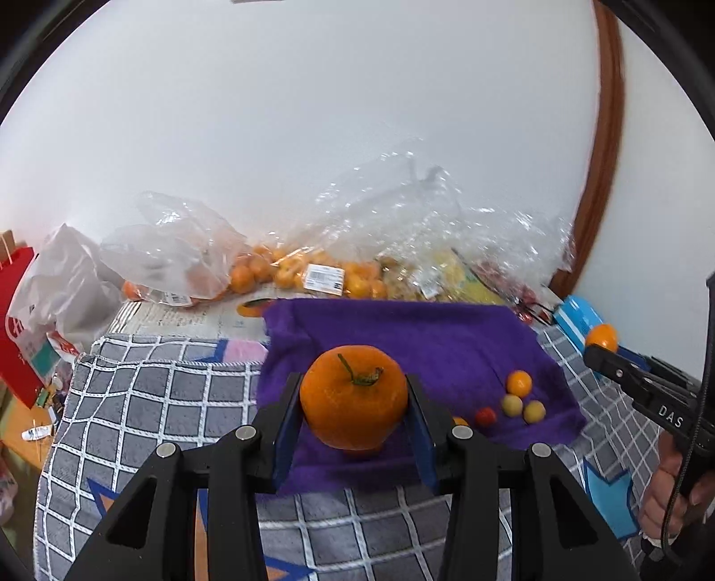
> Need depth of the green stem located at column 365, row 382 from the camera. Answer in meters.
about 0.095 m
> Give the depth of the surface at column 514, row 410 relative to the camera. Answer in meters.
about 0.251 m
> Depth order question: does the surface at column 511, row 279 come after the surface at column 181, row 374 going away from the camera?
yes
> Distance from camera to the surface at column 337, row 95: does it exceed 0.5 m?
no
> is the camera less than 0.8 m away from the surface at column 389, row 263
yes
